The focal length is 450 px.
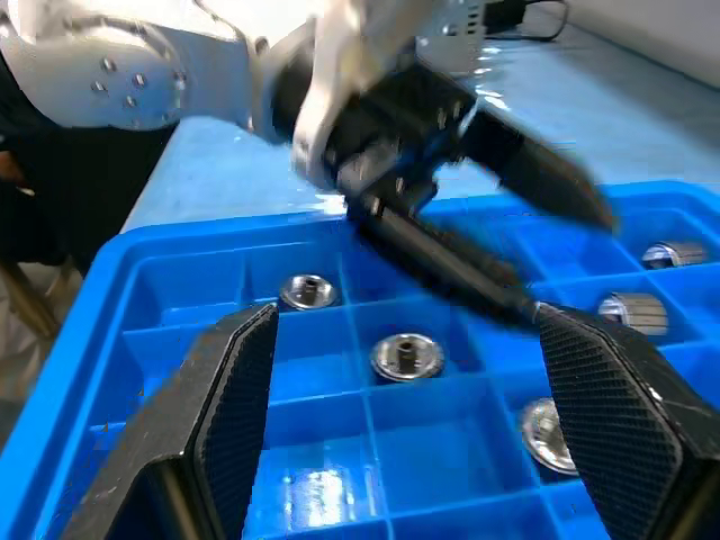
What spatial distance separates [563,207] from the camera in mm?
175

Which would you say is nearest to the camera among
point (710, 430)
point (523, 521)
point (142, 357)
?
point (710, 430)

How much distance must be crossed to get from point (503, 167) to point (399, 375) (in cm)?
9.8

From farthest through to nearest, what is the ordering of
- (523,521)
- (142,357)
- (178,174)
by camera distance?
(178,174) → (142,357) → (523,521)

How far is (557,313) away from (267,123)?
145 millimetres

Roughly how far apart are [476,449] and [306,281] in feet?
0.353

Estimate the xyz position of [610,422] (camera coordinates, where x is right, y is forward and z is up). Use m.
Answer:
(0.044, 0.074, -0.025)

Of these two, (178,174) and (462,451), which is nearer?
(462,451)

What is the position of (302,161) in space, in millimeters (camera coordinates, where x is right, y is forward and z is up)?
(-19, 166, 42)

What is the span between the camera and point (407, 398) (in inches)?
6.90

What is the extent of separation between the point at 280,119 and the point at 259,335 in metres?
0.124

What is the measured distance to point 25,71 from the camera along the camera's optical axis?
0.166 metres

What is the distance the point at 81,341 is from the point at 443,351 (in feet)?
0.498

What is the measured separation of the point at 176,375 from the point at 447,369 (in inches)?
5.93

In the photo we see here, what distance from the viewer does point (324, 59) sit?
5.75 inches

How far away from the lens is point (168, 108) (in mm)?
187

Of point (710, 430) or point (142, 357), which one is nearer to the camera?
point (710, 430)

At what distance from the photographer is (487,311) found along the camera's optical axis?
0.140 metres

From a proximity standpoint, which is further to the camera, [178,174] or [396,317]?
[178,174]

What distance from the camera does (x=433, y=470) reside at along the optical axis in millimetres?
168

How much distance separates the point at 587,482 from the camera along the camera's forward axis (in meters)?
0.082

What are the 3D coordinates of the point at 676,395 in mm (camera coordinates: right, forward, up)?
(49, 66, -18)

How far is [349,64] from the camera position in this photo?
0.482 feet
